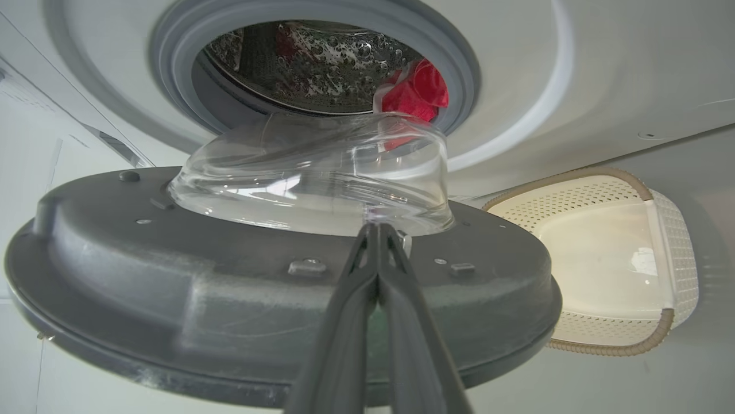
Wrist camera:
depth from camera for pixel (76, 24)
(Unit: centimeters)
~19.6 centimeters
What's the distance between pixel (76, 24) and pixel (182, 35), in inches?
~3.2 inches
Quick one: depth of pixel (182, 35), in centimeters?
~20.0 centimeters
